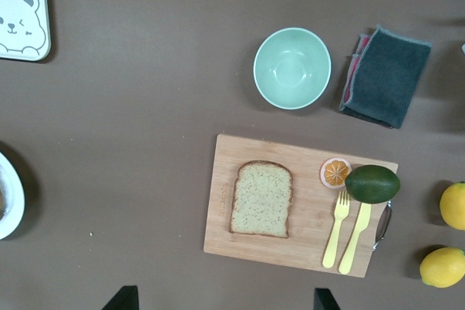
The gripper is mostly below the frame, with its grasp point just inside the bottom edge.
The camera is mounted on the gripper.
The sideways correction needed to align the end effector with the wooden cutting board near (301, 251) is 118mm right.
The distance from the fingertips to the orange slice near (335, 170) is 417mm.
Looking through the camera, the wooden cutting board near (301, 251) is about 589mm away.
